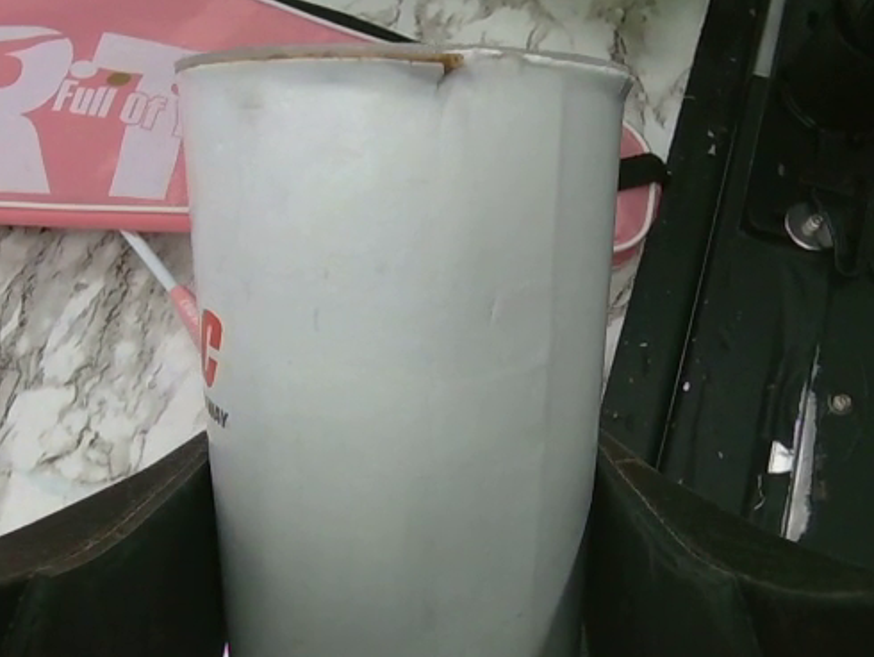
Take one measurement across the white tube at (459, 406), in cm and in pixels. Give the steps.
Real size ≈ 5.7 cm
Edge pixels: (207, 406), (600, 406)
Size in the image = 600 - 207 = 393 px
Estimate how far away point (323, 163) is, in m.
0.08
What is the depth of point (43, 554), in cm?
7.9
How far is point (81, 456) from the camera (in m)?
0.33
